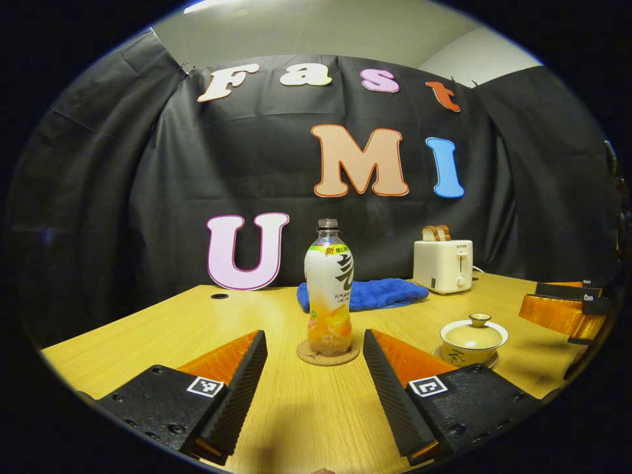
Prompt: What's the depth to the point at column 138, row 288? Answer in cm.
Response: 64.9 centimetres.

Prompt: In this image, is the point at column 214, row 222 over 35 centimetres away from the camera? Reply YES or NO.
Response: YES.

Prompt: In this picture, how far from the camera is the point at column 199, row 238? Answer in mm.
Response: 676 millimetres.

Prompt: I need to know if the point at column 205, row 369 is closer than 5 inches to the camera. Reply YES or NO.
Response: YES.

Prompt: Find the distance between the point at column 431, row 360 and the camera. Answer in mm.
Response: 87 millimetres.

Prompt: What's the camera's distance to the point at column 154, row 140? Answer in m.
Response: 0.644 metres.

